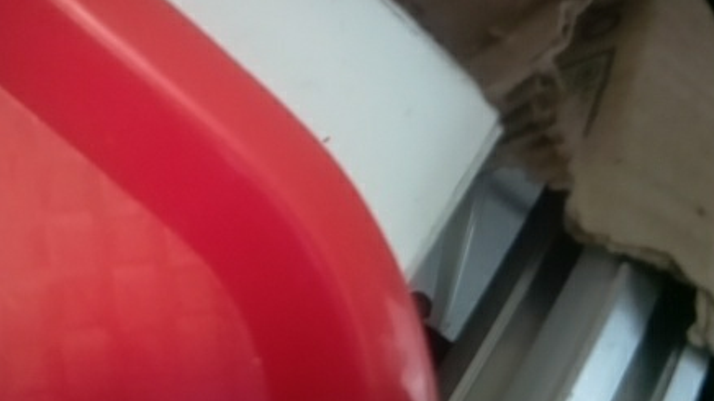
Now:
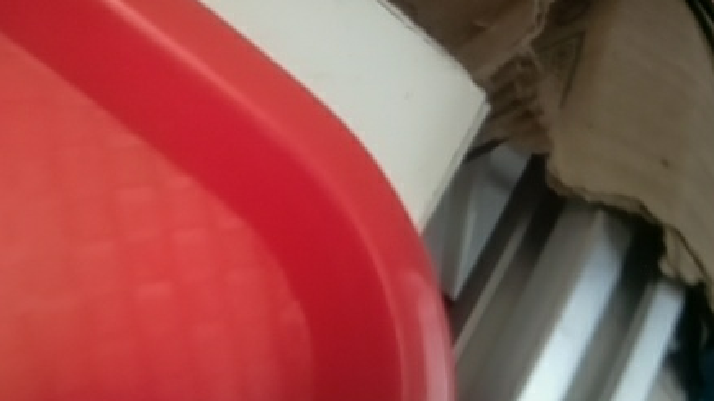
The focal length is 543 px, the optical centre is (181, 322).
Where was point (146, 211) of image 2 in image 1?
[85, 241]
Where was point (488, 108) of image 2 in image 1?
[500, 131]
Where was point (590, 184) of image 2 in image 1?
[615, 232]
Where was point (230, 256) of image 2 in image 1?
[184, 297]
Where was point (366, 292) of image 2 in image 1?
[342, 355]
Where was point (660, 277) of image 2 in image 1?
[686, 346]
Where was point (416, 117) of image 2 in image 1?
[417, 138]
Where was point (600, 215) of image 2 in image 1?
[624, 269]
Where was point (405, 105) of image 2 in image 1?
[404, 124]
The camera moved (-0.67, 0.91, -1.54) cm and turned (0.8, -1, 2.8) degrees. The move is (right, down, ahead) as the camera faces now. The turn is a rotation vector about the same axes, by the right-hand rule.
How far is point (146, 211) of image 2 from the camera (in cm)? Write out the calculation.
Same point in image 1: (85, 241)
Lens distortion: small
With the camera's turn undone = (85, 241) rotated by (-0.8, 1, -2.8) degrees = (91, 253)
Disparity in x = 91 − 146 = -55 px
Pixels from centre = 91 − 181 = -90 px
Depth = (focal length × move right − pixels from centre × move ahead) / disparity = (543 × (-0.67) − (-90) × (-1.54)) / (-55) = (-363.81 − 138.6) / (-55) = -502.41 / (-55) = 9.1 cm
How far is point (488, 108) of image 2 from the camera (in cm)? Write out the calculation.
Same point in image 1: (500, 131)
Lens distortion: too large to triangulate
Estimated depth ≈ 11.6 cm
